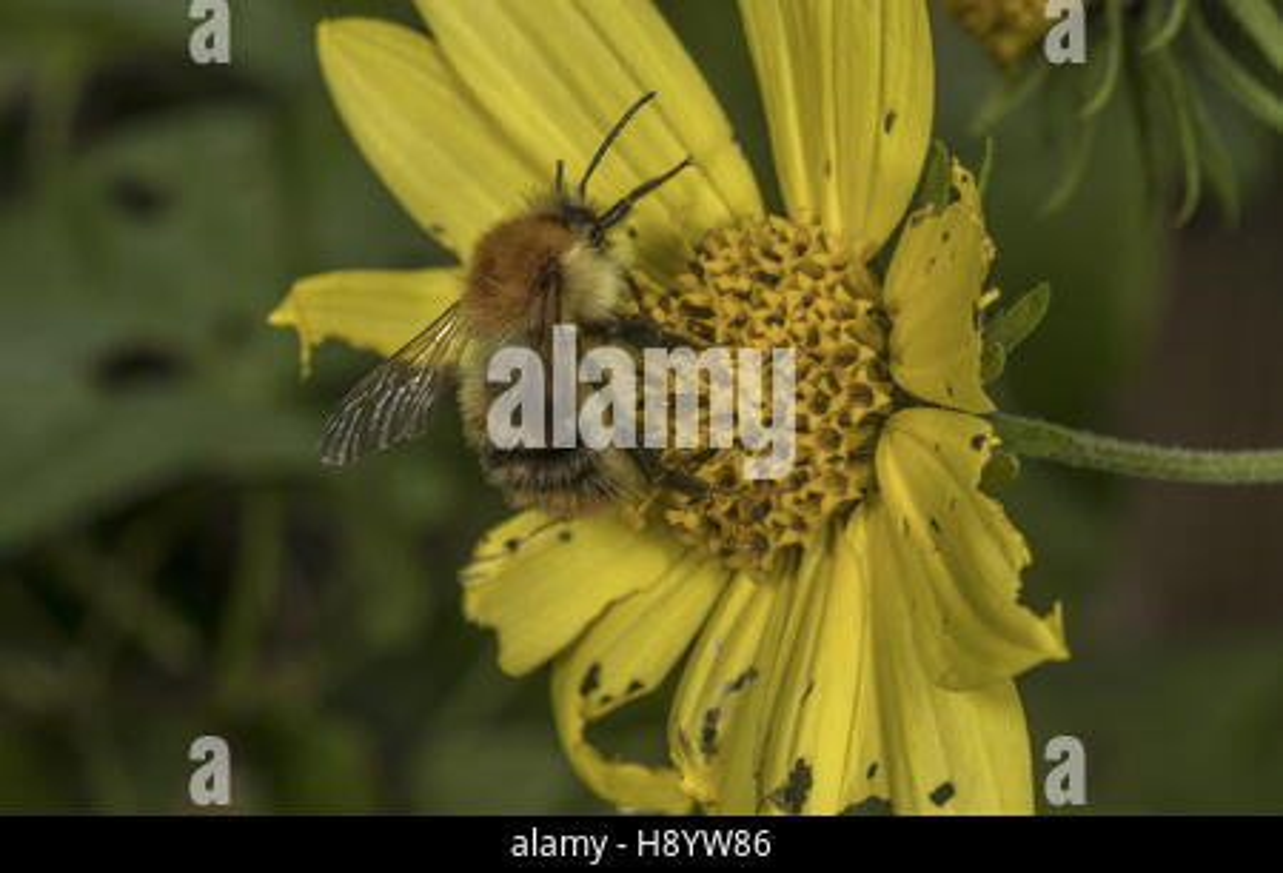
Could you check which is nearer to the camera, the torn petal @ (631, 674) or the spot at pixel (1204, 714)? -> the torn petal @ (631, 674)
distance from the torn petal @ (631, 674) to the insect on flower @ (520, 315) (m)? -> 0.021 meters
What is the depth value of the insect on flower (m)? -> 0.134 meters
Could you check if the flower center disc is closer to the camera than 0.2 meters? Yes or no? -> yes
